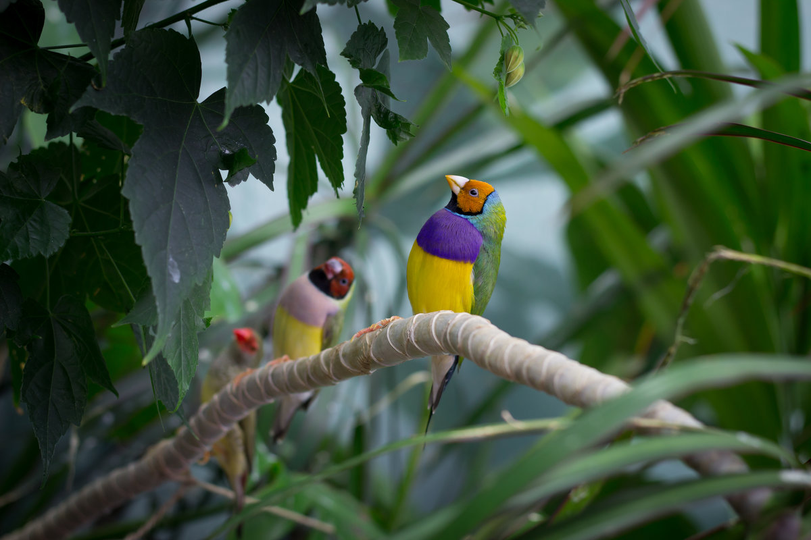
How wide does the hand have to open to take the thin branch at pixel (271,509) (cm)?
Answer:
approx. 0.4 centimeters
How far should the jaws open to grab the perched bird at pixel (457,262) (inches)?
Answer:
approx. 1.6 inches
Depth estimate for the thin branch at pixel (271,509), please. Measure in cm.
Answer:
approx. 49.9 centimeters
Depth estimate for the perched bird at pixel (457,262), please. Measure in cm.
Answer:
approx. 38.2 centimeters
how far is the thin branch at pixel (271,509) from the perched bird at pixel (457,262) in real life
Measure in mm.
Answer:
approx. 219 millimeters
